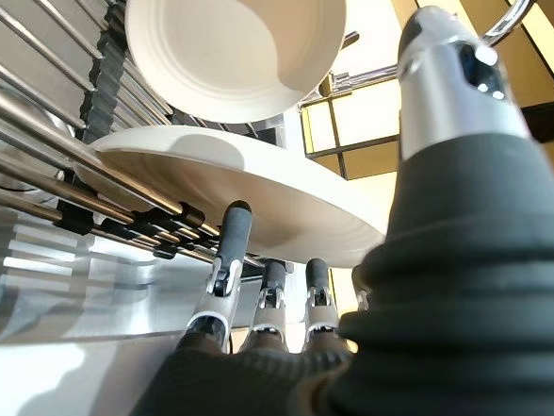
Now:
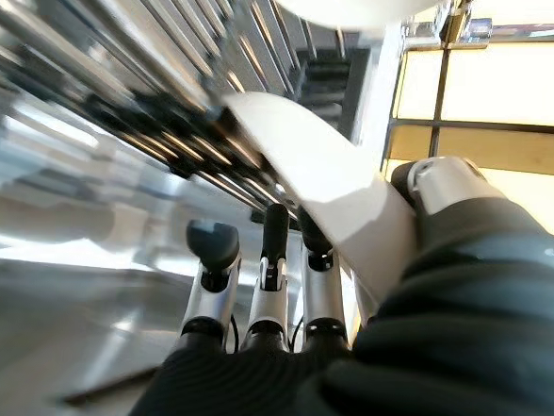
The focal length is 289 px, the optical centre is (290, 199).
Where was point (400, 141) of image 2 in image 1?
hidden
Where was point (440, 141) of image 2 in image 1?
[346, 161]
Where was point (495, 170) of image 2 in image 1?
[387, 171]
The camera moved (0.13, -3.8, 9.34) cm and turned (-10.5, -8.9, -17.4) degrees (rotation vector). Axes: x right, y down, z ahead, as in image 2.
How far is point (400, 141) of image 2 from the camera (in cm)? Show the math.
Same point in image 1: hidden, so can't triangulate
Depth by eye ~ 45.1 cm
